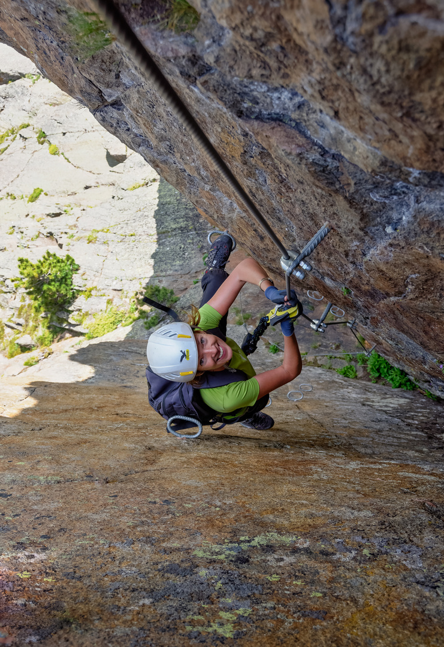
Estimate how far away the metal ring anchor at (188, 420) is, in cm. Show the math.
Opposite edges: (166, 424), (202, 430)
Physical span ≈ 35.0 cm
Span in pixels = sqrt((202 - 166)^2 + (430 - 424)^2) = 36 px
Focal length ≈ 410 px
Depth = focal length * physical span / span in pixels = 410 * 35.0 / 36 = 398.6 cm
